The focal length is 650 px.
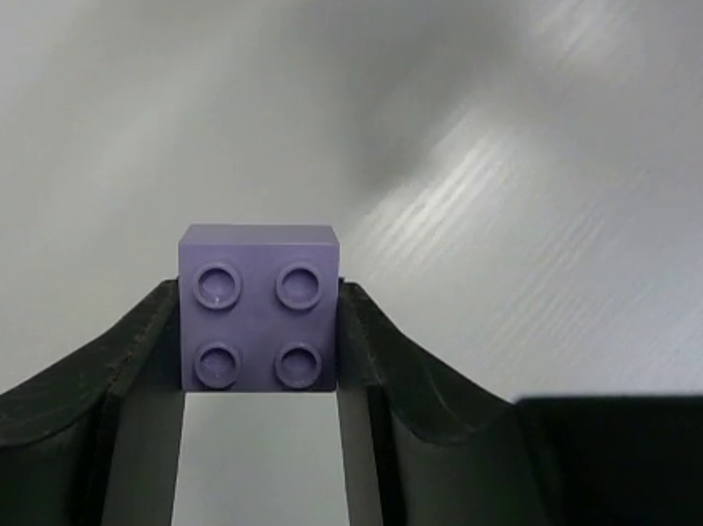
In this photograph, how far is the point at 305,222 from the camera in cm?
31.2

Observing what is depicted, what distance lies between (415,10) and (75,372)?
0.273m

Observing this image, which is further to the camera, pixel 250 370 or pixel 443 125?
pixel 443 125

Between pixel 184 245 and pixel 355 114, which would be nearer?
pixel 184 245

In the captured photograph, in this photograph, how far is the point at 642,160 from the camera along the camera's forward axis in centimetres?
30.8

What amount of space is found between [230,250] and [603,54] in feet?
0.825

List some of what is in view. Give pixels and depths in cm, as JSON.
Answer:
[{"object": "lilac brick", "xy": [262, 292], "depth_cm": 12.9}]

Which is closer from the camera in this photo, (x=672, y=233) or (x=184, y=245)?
(x=184, y=245)

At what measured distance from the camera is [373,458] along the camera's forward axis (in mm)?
82

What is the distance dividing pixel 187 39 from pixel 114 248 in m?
0.112

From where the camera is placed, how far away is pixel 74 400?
79 millimetres

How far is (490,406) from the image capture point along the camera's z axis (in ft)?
0.264

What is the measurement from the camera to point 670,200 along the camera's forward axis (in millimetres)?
307

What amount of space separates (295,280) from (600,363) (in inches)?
8.55

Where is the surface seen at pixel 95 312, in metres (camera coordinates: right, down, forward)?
(-0.126, 0.024, 0.313)

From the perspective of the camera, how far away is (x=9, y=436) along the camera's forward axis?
0.199 ft

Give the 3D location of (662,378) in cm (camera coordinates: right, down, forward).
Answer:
(13.6, 5.1, 30.4)

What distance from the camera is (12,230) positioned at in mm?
316
